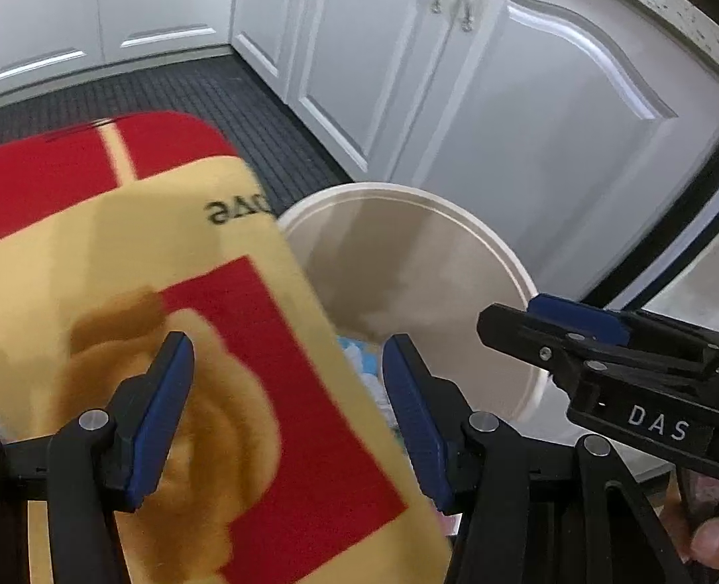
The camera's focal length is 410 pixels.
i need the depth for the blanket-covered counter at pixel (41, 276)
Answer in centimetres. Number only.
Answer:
17.1
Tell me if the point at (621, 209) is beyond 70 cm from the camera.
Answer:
no
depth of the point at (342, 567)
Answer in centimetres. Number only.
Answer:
14.9
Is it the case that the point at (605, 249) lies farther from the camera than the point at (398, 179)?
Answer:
no
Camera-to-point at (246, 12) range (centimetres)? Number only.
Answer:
104.9
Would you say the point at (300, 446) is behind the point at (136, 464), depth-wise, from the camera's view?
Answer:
yes
